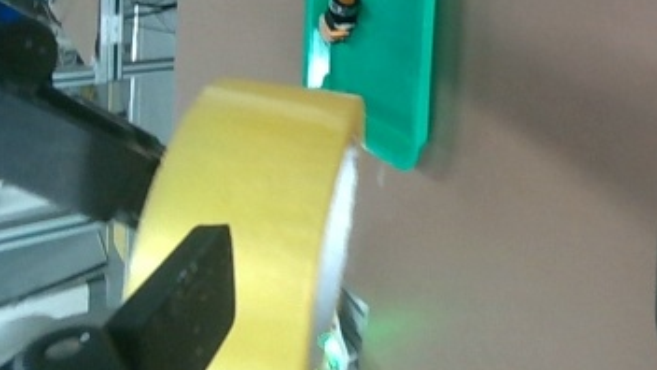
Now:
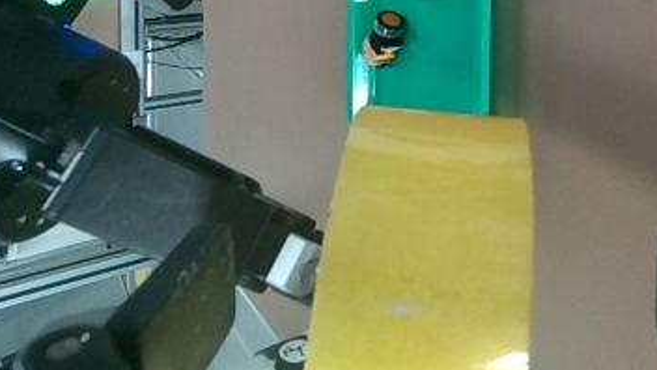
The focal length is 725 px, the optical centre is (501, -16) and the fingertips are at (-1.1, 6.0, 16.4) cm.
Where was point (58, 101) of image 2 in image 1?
out of view
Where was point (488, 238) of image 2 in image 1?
[289, 190]
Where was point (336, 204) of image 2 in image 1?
[168, 157]
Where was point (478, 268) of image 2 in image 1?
[277, 218]
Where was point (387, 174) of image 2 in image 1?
[216, 129]
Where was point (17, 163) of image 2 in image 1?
out of view
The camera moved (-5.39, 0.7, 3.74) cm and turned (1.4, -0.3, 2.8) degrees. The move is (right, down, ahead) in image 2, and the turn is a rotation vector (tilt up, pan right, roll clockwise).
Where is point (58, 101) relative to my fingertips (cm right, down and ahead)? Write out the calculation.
In image 1: out of view, so can't triangulate
Depth ≈ 24.5 cm
Right of the camera = (x − centre x) × depth ÷ focal length = (58 − 501) × 24.5 ÷ 725 = -15.0 cm
Down from the camera = (y − centre y) × depth ÷ focal length = (101 − (-16)) × 24.5 ÷ 725 = 4.0 cm
Offset = (right, down, depth) − fingertips = (-15.0, 4.0, 24.5) − (-1.1, 6.0, 16.4) = (-13.9, -2.0, 8.1) cm
If I closed now, would that point be between the fingertips? no
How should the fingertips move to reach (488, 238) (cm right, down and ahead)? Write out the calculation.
In image 1: (289, 190)
Lens distortion: small
Corrected for the turn = (289, 190) rotated by (-1.4, 0.3, -2.8) degrees = (302, 219)
Disparity in x = 302 − 488 = -186 px
Pixels from centre = 302 − 501 = -199 px
Depth = (focal length × move right − pixels from centre × move ahead) ÷ disparity = (725 × (-5.39) − (-199) × 3.74) ÷ (-186) = (-3907.75 − (-744.26)) ÷ (-186) = -3163.49 ÷ (-186) = 17.0 cm
Right of the camera = (x − centre x) × depth ÷ focal length = (488 − 501) × 17.0 ÷ 725 = -0.3 cm
Down from the camera = (y − centre y) × depth ÷ focal length = (238 − (-16)) × 17.0 ÷ 725 = 6.0 cm
Offset = (right, down, depth) − fingertips = (-0.3, 6.0, 17.0) − (-1.1, 6.0, 16.4) = (0.8, 0.0, 0.6) cm
If I closed now, would that point be between the fingertips? maybe
